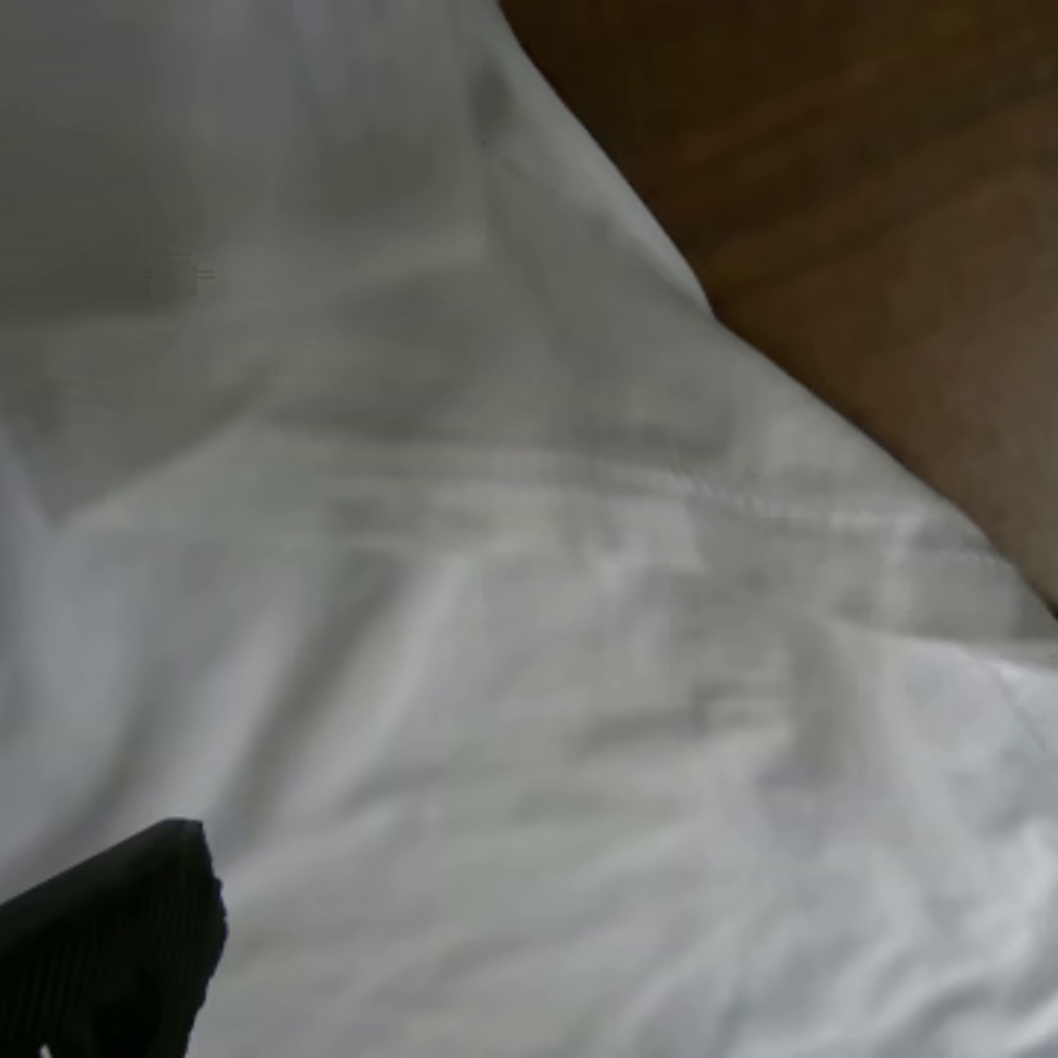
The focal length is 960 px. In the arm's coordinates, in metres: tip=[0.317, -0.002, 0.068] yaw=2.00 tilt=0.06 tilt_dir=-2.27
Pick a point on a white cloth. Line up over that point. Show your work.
White cloth: at (333, 542)
Where the gripper would land: (675, 565)
Offset right in the picture ≈ -0.060 m
Offset up in the picture ≈ 0.003 m
Picture right, in the arm's axes = (cos(yaw), sin(yaw)) = (cos(2.00), sin(2.00)) = (-0.416, 0.909)
Picture up, in the arm's axes = (-sin(yaw), cos(yaw)) = (-0.909, -0.416)
Move = offset right * picture right + offset up * picture up = -0.060 * (-0.416, 0.909) + 0.003 * (-0.909, -0.416) = (0.022, -0.056) m
New position = tip + move = (0.317, -0.002) + (0.022, -0.056) = (0.339, -0.058) m
Distance to move = sqrt(0.022^2 + (-0.056)^2) = 0.060 m
Lined up already (within 0.02 m)? 0.060 >= 0.02, so no
